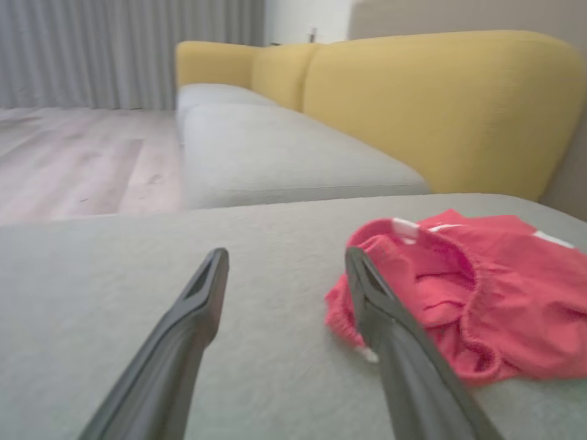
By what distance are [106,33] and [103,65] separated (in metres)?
0.293

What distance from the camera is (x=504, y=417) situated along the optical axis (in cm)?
17.1

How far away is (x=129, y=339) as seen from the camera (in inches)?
7.40

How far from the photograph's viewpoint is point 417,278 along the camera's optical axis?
0.794 feet

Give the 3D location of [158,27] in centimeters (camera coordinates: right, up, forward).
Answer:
(-135.2, 192.5, 297.1)

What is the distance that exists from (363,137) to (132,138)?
5.724ft

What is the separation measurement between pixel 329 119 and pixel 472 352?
126.0cm

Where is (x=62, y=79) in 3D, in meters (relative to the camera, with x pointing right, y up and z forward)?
(-2.278, 1.391, 2.862)

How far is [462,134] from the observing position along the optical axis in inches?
28.12

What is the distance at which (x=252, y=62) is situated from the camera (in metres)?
2.546

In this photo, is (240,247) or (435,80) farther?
(435,80)

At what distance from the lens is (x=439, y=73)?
0.774 m

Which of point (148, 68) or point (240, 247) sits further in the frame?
point (148, 68)

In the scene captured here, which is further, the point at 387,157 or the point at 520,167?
the point at 387,157

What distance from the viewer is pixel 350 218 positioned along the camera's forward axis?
38.7 cm

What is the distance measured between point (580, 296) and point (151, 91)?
146.06 inches

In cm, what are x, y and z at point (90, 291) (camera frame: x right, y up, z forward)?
(-15.9, -5.6, 22.3)

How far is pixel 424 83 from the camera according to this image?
820 mm

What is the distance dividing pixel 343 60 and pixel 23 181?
4.915ft

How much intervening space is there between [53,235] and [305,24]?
2503 millimetres

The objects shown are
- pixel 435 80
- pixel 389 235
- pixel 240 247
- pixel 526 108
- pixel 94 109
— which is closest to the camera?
pixel 389 235

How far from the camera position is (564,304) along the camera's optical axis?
0.215 meters

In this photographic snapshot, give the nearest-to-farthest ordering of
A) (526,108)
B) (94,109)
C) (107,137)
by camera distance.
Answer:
(526,108) < (107,137) < (94,109)
